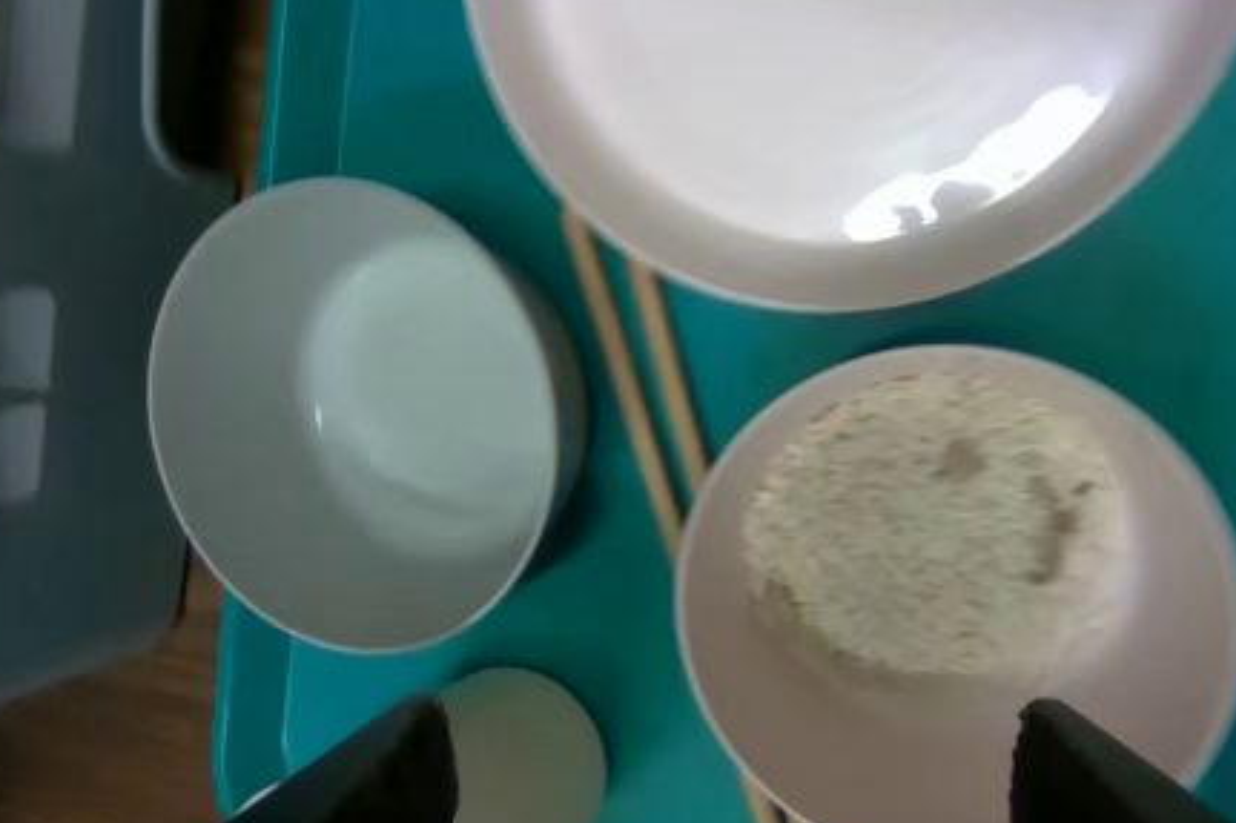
I need the width of the bowl @ column 365, row 368.

11.6 centimetres wide.

